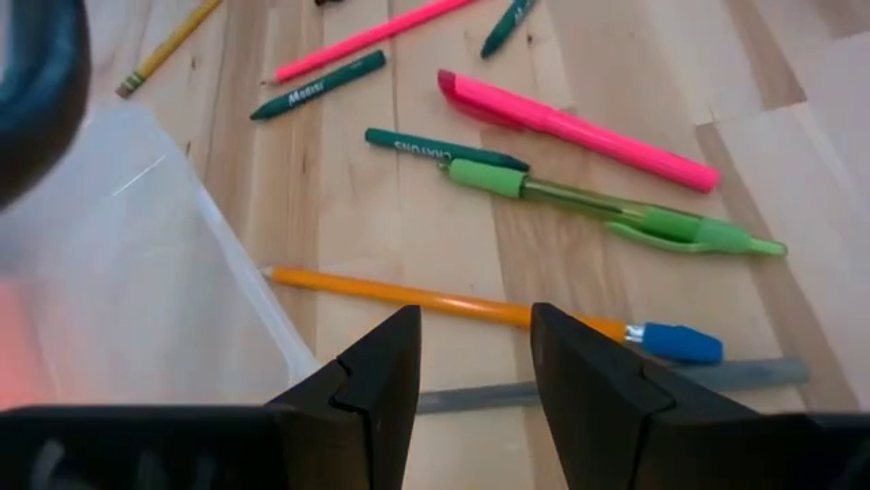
Question: If the photo is flipped horizontally, on which side of the grey pen at pixel (745, 374) would the pink marker at pixel (578, 129) appear: left or right?
Answer: right

Question: Should I advise someone starting from the orange pencil at pixel (449, 302) to search to the left in the image for the grey pen at pixel (745, 374)?
Answer: no

